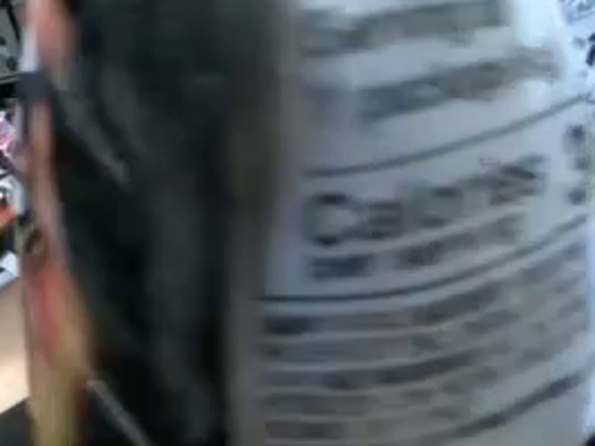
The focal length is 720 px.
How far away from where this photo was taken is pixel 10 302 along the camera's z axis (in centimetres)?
35.1

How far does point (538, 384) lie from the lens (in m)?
0.062

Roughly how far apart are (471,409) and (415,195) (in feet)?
0.062

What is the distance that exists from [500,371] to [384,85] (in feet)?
0.082

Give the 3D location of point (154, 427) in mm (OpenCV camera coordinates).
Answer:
(-12, 17, 59)

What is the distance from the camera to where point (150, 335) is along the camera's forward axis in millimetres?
58

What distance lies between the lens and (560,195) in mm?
60

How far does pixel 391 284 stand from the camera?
0.185ft

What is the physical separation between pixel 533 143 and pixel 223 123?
0.024 metres

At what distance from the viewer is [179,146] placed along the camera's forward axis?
5.4 centimetres

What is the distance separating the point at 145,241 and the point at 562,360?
0.118 feet

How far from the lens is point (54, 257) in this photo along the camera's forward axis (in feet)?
0.195

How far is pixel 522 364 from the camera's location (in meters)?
0.061

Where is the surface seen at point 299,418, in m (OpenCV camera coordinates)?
(0.000, 0.016, 0.059)

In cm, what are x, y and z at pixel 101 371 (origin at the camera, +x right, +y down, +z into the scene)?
(-1.7, 1.2, 5.9)

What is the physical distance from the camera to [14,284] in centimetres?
36.2
